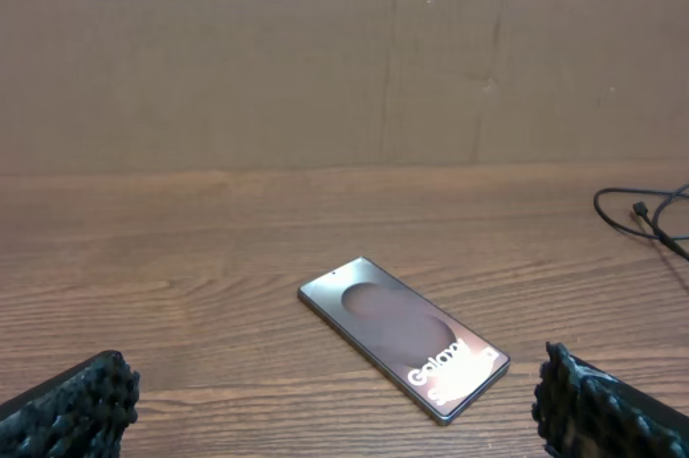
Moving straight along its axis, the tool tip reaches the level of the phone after 0.166 meters.
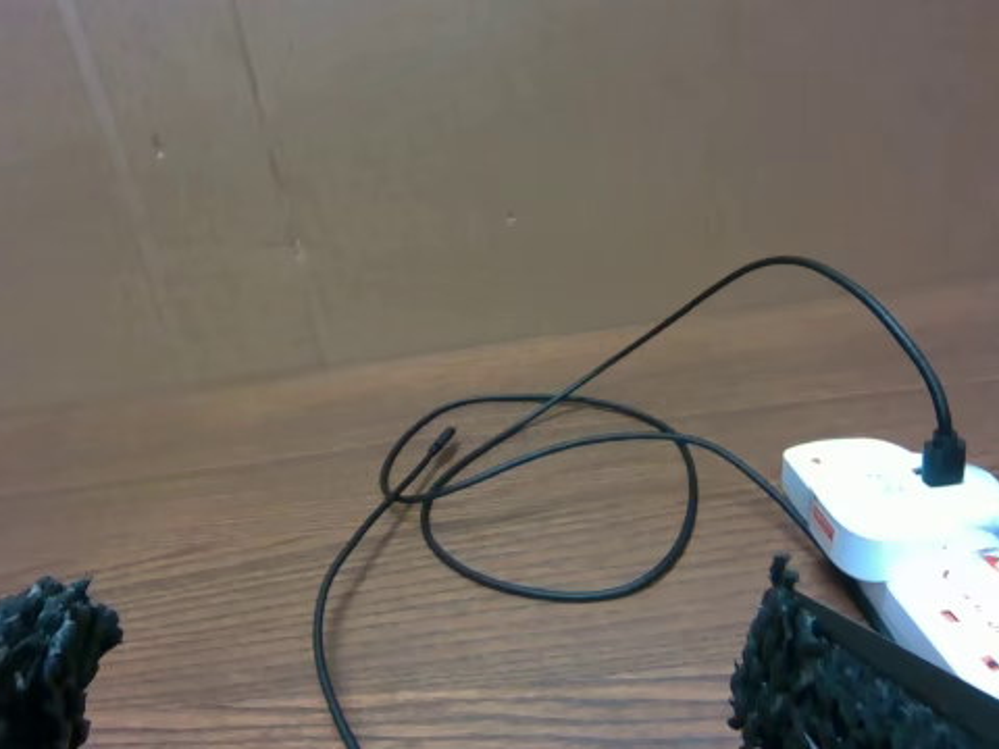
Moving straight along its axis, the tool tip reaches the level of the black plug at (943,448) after 0.171 meters.
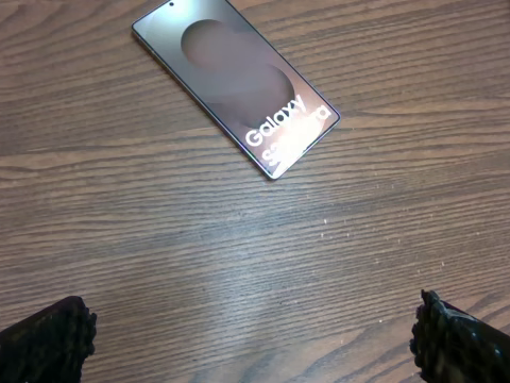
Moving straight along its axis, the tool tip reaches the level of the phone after 0.208 meters.
